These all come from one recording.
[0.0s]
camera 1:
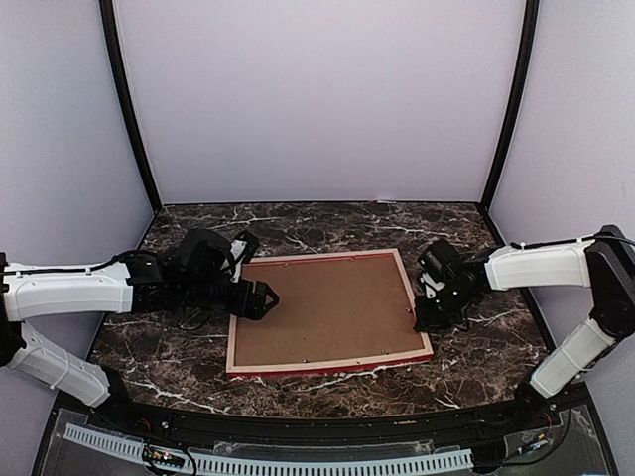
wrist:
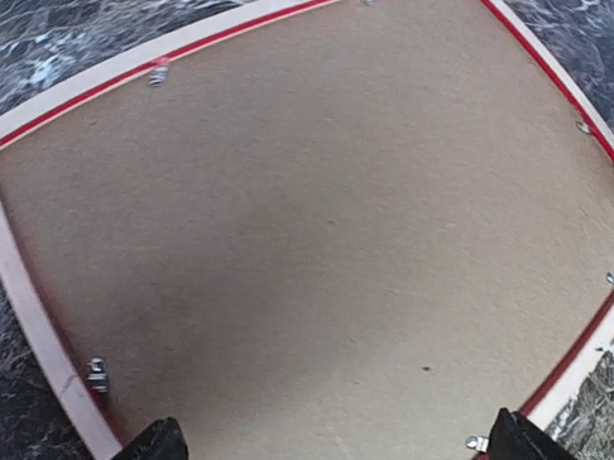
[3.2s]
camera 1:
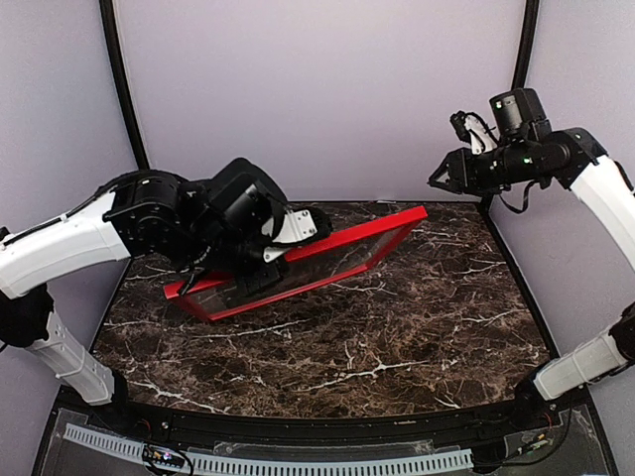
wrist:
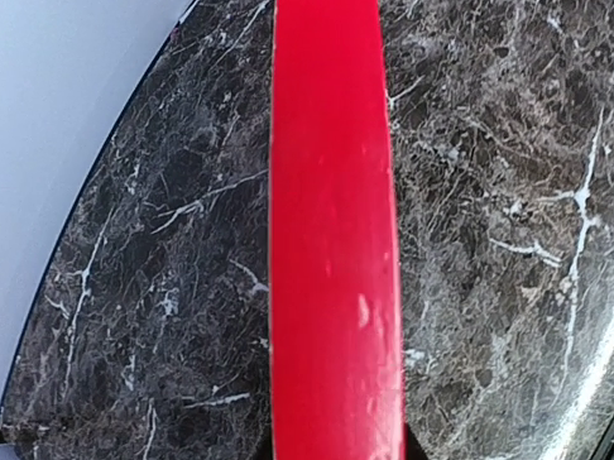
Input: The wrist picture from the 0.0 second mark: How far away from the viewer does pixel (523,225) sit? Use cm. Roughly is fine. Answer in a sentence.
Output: The range from the camera to pixel (523,225) is 26 centimetres.
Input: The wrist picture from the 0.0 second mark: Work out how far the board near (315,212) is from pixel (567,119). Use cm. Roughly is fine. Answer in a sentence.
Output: The distance separating the board near (315,212) and pixel (567,119) is roughly 24 centimetres.
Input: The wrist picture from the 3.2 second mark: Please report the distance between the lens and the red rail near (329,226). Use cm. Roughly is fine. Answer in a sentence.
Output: Relative to the camera, the red rail near (329,226) sits at a depth of 7 centimetres.
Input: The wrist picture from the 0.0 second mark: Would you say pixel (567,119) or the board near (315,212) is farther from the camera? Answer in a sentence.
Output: Between pixel (567,119) and the board near (315,212), the more distant from the lens is pixel (567,119).
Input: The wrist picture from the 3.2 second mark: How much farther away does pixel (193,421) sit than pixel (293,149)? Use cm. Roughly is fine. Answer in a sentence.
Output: The depth gap between pixel (293,149) and the farther pixel (193,421) is 36 centimetres.
